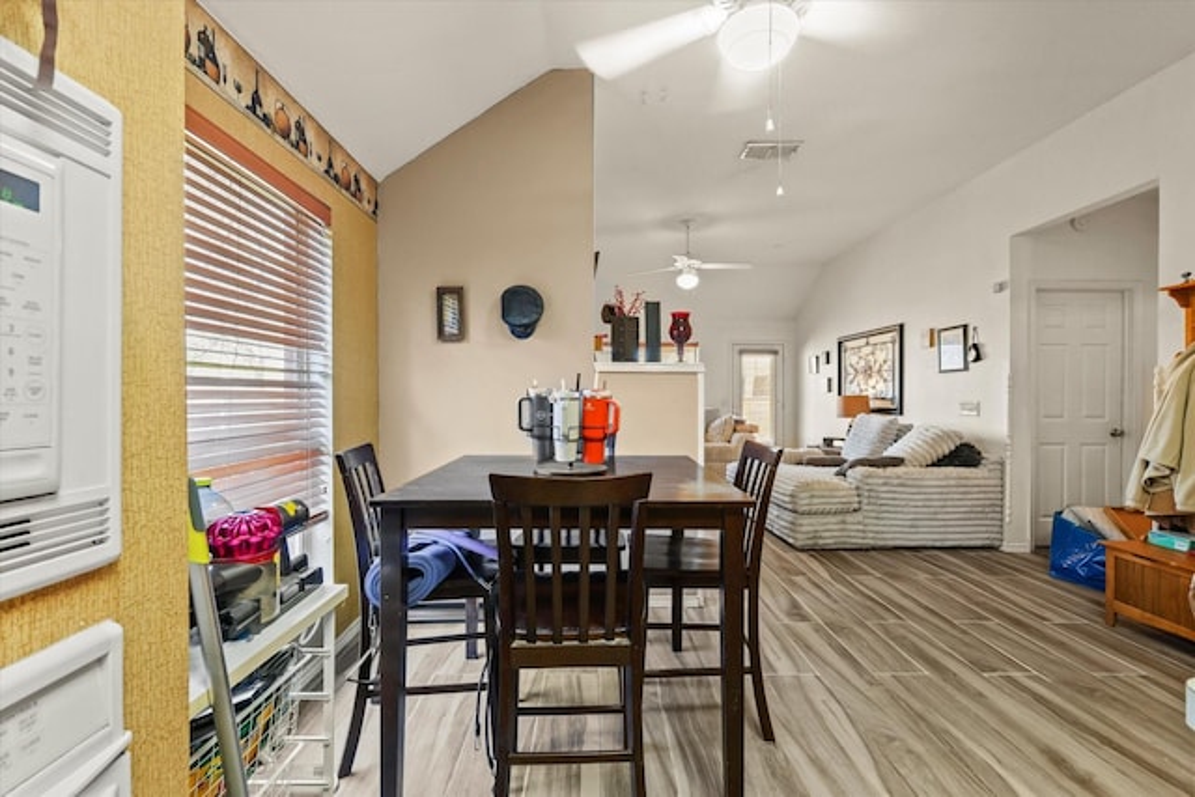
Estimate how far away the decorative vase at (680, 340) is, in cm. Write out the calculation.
Endpoints: (680, 310), (680, 362)
Real size ≈ 28.1 cm
Size in the image = 362 - 310 = 52 px
Focal length ≈ 610 px
Distance from the camera = focal length · real size / size in the image = 610 · 28.1 / 52 = 329.6 cm
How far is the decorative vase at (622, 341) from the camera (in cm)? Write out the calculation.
Endpoints: (624, 315), (624, 362)
Real size ≈ 26.5 cm
Size in the image = 362 - 315 = 47 px
Distance from the camera = focal length · real size / size in the image = 610 · 26.5 / 47 = 343.9 cm
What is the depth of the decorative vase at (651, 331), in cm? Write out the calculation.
Endpoints: (652, 300), (652, 362)
Real size ≈ 34.9 cm
Size in the image = 362 - 300 = 62 px
Distance from the camera = focal length · real size / size in the image = 610 · 34.9 / 62 = 343.4 cm
